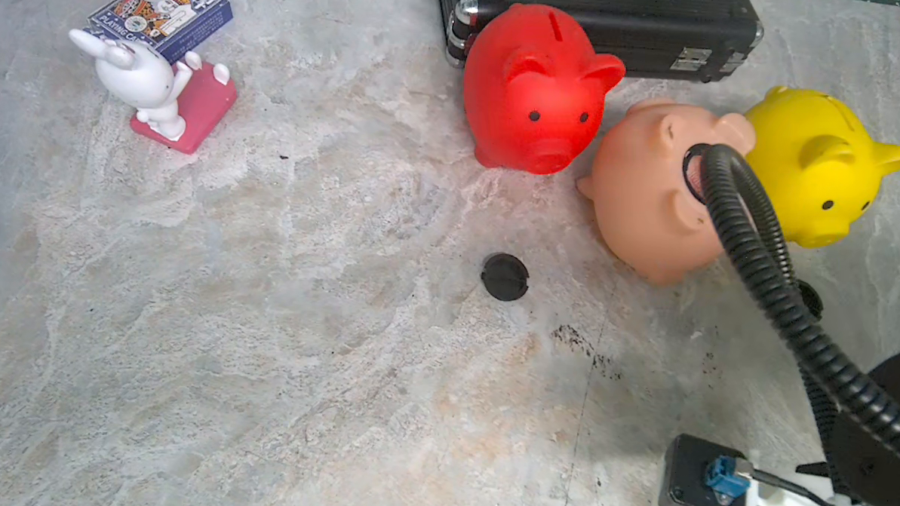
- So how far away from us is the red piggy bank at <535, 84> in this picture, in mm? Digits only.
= 351
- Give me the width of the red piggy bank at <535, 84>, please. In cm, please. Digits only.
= 11.0
